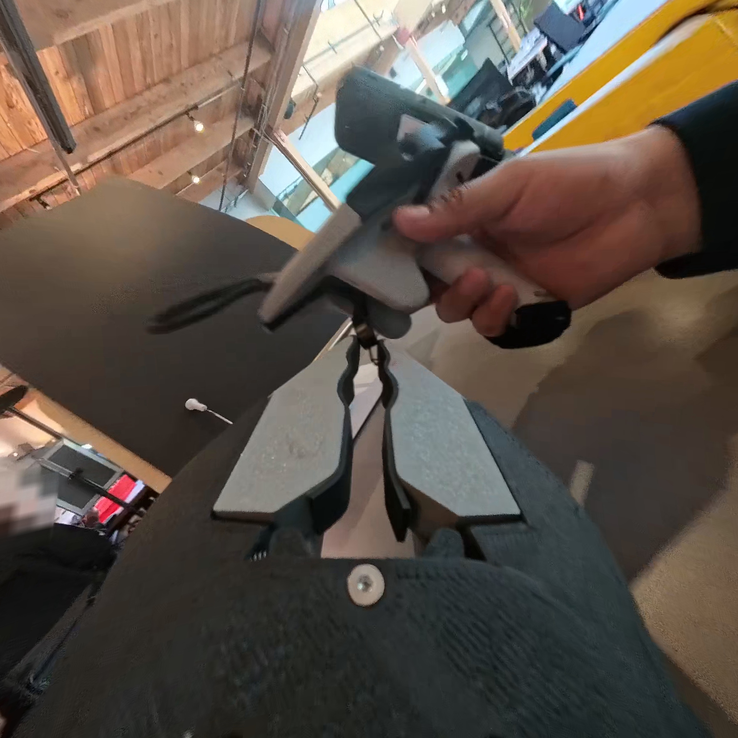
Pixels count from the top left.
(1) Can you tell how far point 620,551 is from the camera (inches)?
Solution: The depth is 5.3 inches.
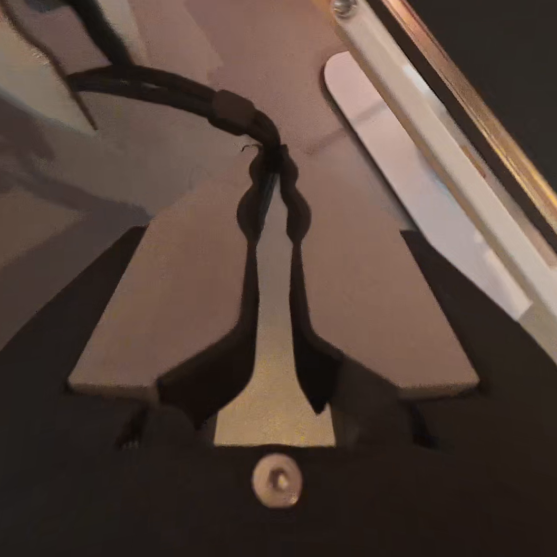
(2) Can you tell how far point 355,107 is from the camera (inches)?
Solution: The depth is 11.4 inches.
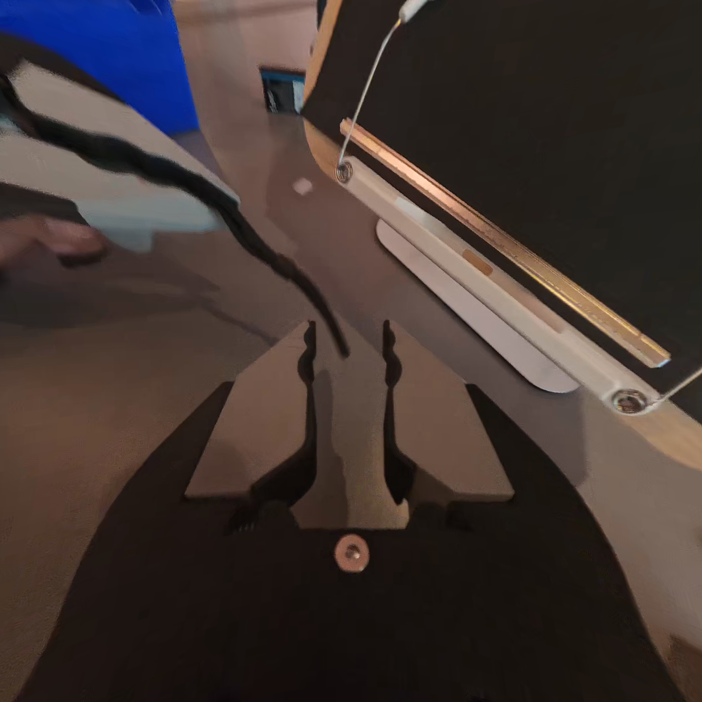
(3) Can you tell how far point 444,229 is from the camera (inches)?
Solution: The depth is 6.4 inches.
